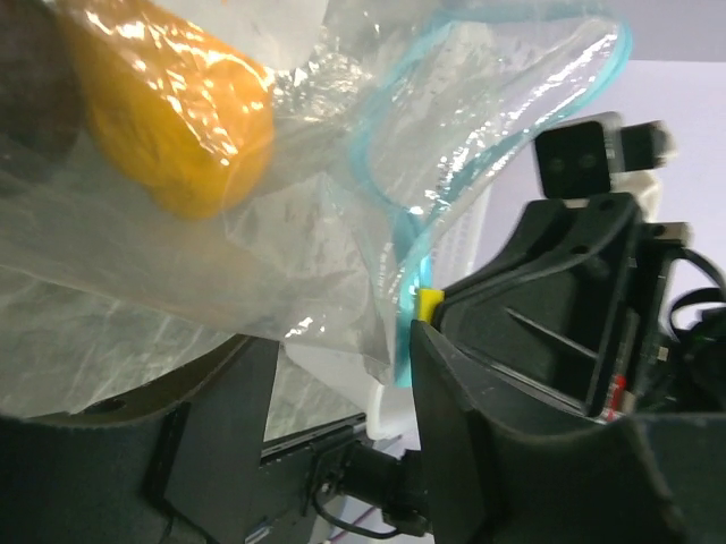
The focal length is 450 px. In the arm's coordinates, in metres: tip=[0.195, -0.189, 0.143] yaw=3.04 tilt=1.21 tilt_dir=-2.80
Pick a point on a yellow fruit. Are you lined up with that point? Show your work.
Yellow fruit: pixel (179, 107)
Where the gripper would land if it went straight down: (343, 327)
Gap right in the picture ≈ -0.009 m
Gap up in the picture ≈ 0.068 m
Picture right, in the arm's axes = (cos(yaw), sin(yaw)) = (cos(3.04), sin(3.04)) = (-0.995, 0.101)
Picture up, in the arm's axes = (-sin(yaw), cos(yaw)) = (-0.101, -0.995)
Move = gap right * picture right + gap up * picture up = -0.009 * (-0.995, 0.101) + 0.068 * (-0.101, -0.995) = (0.002, -0.069) m
Target = tip + move = (0.195, -0.189) + (0.002, -0.069) = (0.197, -0.258) m
Length of the move = sqrt(0.002^2 + (-0.069)^2) = 0.069 m
Lined up (within 0.02 m)? 0.069 >= 0.02, so no
